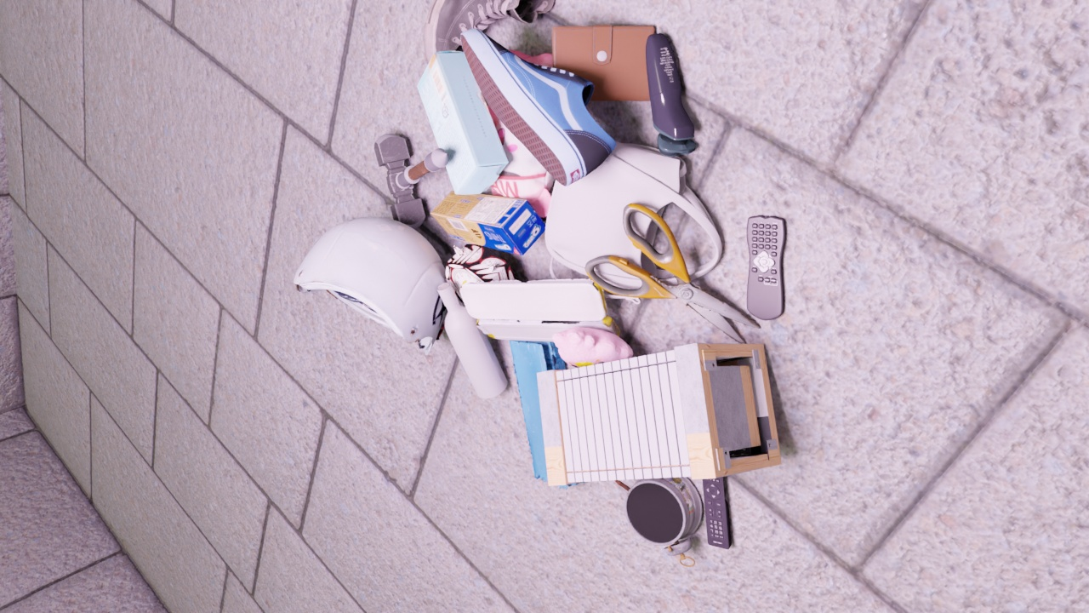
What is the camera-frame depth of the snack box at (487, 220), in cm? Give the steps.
Edges: (435, 207), (543, 232)
Physical span parallel to the image plane ≈ 15.5 cm
Span in pixels = √((543 - 435)² + (232 - 207)²) = 111 px
Focal length ≈ 780 px
Depth = focal length · physical span / span in pixels = 780 · 15.5 / 111 = 108.9 cm
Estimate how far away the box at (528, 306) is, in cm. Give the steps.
Edges: (467, 311), (606, 305)
Physical span parallel to the image plane ≈ 19.1 cm
Span in pixels = √((606 - 467)² + (311 - 305)²) = 139 px
Depth = focal length · physical span / span in pixels = 780 · 19.1 / 139 = 107.2 cm
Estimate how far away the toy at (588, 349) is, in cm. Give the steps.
Edges: (559, 355), (628, 344)
Physical span parallel to the image plane ≈ 9.2 cm
Span in pixels = √((628 - 559)² + (355 - 344)²) = 70 px
Depth = focal length · physical span / span in pixels = 780 · 9.2 / 70 = 102.5 cm
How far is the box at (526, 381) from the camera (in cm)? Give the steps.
Edges: (522, 341), (546, 480)
Physical span parallel to the image plane ≈ 21.1 cm
Span in pixels = √((546 - 522)² + (480 - 341)²) = 141 px
Depth = focal length · physical span / span in pixels = 780 · 21.1 / 141 = 116.7 cm
